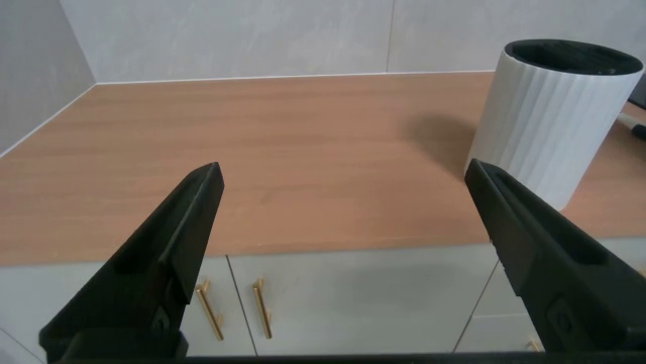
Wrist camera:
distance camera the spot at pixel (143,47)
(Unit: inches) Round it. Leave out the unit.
33

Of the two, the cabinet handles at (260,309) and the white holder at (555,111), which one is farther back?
cabinet handles

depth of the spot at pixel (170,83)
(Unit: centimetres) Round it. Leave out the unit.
89

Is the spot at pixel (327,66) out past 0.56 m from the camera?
Yes

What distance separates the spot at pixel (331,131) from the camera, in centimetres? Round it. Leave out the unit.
65

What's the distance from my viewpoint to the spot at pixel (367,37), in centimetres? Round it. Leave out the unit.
85

